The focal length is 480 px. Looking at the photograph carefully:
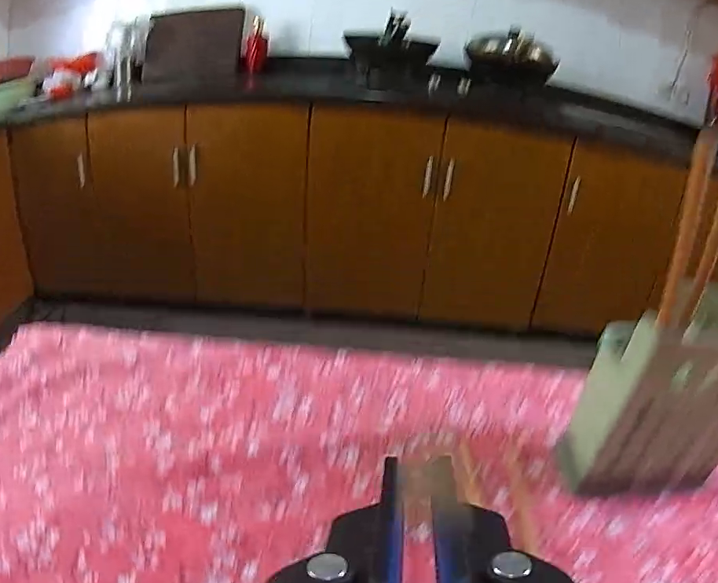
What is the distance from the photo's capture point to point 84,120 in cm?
135.9

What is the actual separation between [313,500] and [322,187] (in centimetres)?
123.1

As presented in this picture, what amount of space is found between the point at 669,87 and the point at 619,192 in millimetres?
835

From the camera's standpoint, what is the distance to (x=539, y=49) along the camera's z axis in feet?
4.51

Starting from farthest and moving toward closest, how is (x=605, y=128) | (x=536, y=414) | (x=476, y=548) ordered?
(x=605, y=128), (x=536, y=414), (x=476, y=548)

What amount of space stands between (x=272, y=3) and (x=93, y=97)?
0.77 meters

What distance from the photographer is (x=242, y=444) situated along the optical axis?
323mm

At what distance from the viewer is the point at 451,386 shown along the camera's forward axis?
392 mm

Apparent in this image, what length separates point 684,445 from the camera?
26.4cm

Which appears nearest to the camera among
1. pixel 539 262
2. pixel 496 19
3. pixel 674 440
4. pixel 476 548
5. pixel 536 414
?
pixel 476 548

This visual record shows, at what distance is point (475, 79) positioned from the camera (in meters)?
1.50

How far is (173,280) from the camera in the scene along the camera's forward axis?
1614mm

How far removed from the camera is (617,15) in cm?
154.3

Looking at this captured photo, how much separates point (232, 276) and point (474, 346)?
2.794ft

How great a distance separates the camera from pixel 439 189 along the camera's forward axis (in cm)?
140.5

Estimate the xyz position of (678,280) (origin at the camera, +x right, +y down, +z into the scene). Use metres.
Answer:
(0.154, -0.010, 0.199)

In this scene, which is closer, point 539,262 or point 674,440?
point 674,440

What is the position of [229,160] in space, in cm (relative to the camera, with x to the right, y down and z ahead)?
(-39.7, -40.3, 140.6)

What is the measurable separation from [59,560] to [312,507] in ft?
0.56

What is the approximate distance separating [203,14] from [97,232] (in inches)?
37.41

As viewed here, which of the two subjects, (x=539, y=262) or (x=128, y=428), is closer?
(x=128, y=428)

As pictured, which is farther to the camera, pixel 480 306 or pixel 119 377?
pixel 480 306

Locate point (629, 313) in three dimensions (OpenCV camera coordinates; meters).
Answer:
(0.964, 0.059, 1.539)
